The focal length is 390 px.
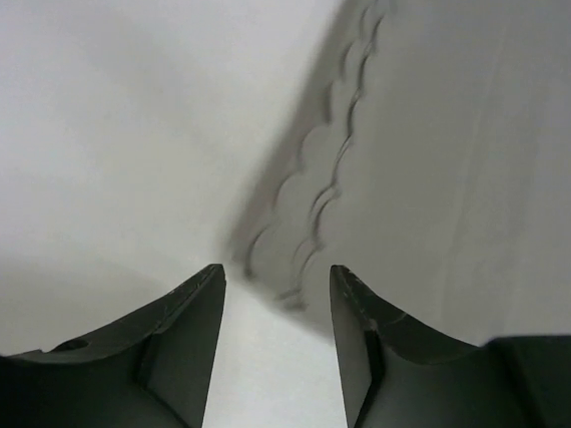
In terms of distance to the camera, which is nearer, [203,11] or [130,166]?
[130,166]

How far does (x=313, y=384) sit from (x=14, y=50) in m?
0.26

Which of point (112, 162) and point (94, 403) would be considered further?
point (112, 162)

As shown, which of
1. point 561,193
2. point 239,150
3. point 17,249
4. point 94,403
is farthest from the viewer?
point 561,193

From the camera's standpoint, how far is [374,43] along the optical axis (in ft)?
0.87

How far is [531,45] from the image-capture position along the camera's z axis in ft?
1.00

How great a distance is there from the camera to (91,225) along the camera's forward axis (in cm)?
21.9

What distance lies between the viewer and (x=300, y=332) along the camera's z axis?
240mm

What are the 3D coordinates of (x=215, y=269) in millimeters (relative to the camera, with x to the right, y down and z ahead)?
(-24, 19, 137)

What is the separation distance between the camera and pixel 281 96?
260 millimetres

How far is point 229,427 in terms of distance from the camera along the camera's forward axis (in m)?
0.22

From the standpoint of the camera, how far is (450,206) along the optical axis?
0.27 m

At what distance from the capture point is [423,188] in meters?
0.27

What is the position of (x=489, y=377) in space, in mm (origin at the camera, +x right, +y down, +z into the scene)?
(20, 16, 37)

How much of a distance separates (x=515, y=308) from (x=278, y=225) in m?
0.18

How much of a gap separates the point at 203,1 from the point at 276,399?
0.25 meters

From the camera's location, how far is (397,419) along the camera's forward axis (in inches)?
2.37

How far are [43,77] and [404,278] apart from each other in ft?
0.80

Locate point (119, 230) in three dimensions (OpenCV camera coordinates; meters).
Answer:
(-0.093, 0.009, 0.223)

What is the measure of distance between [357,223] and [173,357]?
0.17 meters

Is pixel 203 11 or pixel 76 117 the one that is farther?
pixel 203 11

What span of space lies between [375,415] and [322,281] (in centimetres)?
15.2

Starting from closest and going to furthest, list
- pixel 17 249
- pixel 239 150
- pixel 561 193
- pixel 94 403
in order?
1. pixel 94 403
2. pixel 17 249
3. pixel 239 150
4. pixel 561 193
